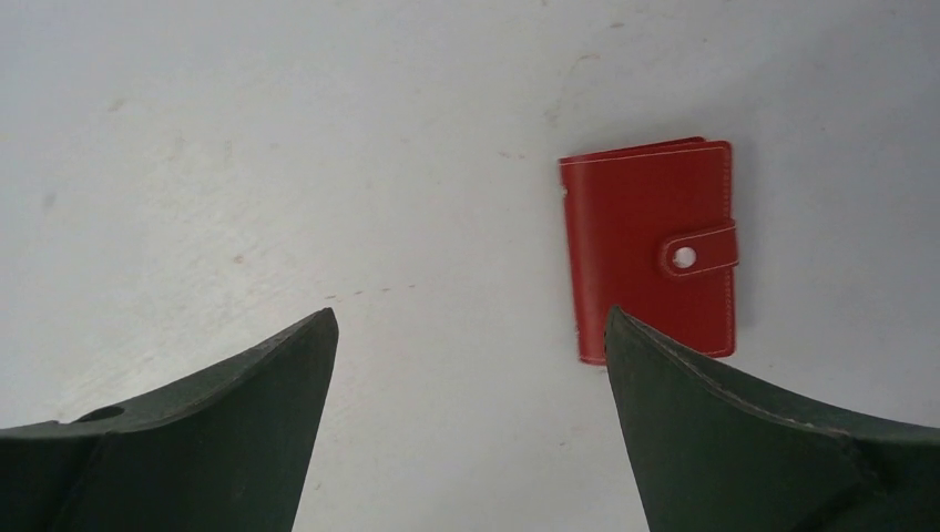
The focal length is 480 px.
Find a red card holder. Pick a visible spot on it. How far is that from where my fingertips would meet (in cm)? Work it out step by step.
Where the fingertips would meet: pixel (468, 320), depth ≈ 14.9 cm
Red card holder: pixel (649, 249), depth ≈ 22.7 cm
Ahead = object depth - fingertip depth = 22.7 - 14.9 = 7.8 cm
Right of the fingertips ≈ 8.5 cm
Down from the fingertips ≈ -2.5 cm
Distance = sqrt(ahead^2 + right^2 + down^2) = sqrt(7.8^2 + 8.5^2 + (-2.5)^2) = 11.8 cm
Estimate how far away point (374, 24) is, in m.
0.239
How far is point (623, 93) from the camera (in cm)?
23.4
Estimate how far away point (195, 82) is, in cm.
25.2
